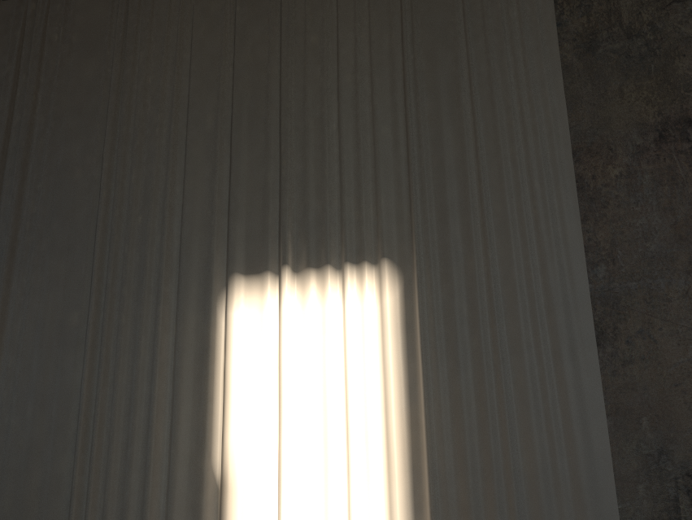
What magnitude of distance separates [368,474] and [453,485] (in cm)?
78

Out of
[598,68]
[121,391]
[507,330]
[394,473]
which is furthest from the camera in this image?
[598,68]

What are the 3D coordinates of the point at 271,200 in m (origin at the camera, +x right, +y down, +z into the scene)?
(-0.80, -0.62, 7.81)

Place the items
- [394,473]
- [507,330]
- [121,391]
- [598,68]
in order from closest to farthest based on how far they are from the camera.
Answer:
[394,473] < [507,330] < [121,391] < [598,68]

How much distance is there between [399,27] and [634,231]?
3.48 metres

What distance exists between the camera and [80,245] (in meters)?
8.11

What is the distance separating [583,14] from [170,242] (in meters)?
5.11

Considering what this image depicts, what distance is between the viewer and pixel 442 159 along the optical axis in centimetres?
757

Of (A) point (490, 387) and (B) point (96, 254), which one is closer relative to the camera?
(A) point (490, 387)

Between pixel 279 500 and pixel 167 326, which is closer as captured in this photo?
pixel 279 500

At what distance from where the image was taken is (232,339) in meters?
7.20

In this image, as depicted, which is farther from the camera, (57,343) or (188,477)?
(57,343)

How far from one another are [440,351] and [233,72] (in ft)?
13.8

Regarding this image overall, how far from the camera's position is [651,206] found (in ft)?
23.2

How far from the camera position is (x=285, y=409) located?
6.75 m

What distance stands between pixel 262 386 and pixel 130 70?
4.35m

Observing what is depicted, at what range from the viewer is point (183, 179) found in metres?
8.26

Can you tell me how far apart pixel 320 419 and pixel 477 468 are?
155 centimetres

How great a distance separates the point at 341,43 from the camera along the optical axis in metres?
8.45

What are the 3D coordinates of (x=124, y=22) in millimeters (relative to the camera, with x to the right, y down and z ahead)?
(-2699, -2851, 9273)

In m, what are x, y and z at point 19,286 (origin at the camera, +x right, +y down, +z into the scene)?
(-3.64, 0.30, 8.07)

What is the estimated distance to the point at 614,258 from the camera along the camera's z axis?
6.93 metres

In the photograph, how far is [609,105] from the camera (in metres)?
7.63
